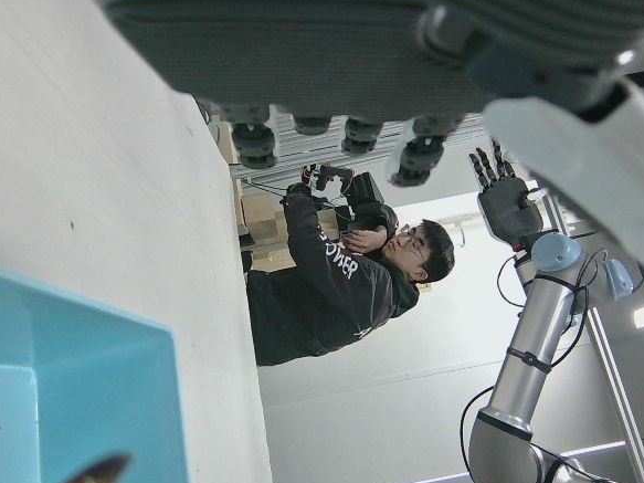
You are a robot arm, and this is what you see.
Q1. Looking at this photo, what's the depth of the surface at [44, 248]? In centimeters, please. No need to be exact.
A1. 42 cm

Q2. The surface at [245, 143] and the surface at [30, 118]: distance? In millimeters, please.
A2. 361 mm

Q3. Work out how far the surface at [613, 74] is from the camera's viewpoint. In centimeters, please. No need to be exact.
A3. 8 cm

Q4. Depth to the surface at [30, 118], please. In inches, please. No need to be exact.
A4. 17 in

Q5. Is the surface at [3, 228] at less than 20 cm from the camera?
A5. No

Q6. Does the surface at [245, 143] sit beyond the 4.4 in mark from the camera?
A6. Yes

